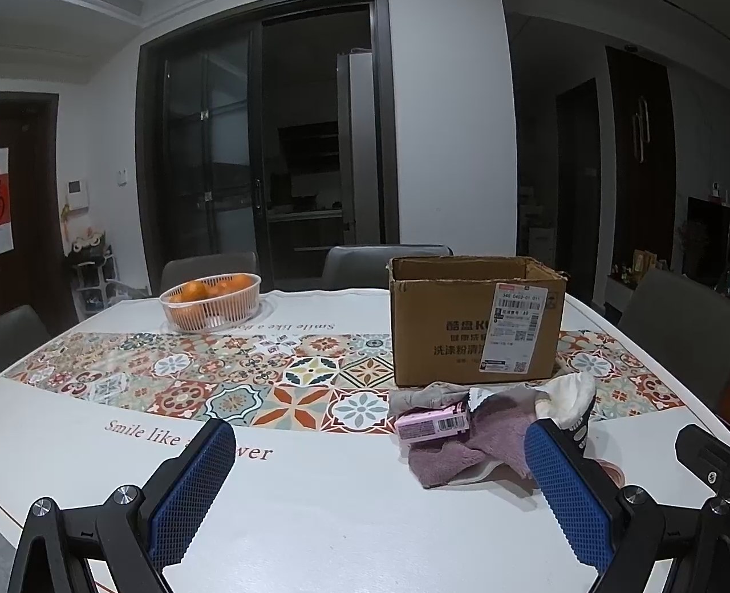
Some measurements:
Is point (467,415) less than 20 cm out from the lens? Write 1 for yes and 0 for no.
0
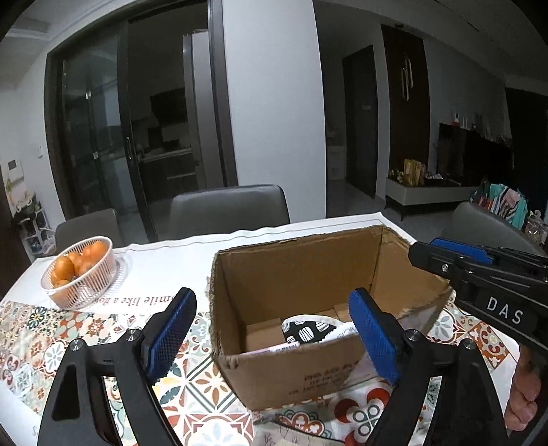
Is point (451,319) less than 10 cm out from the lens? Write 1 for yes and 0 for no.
0
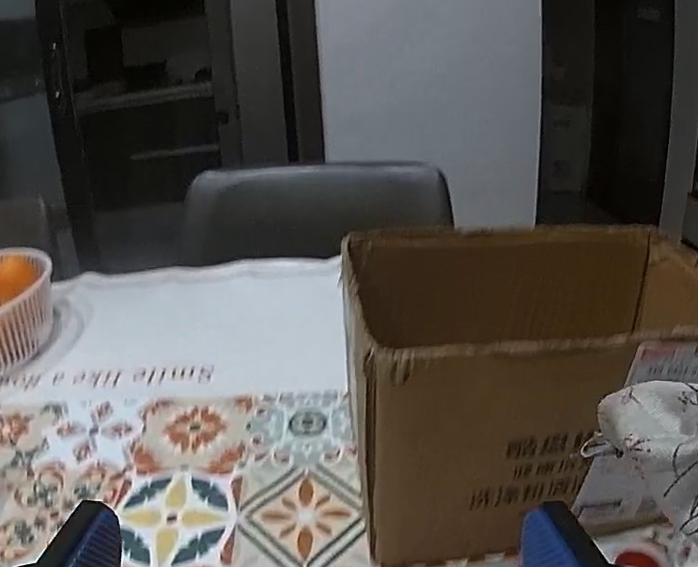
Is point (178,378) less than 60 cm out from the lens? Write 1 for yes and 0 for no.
1
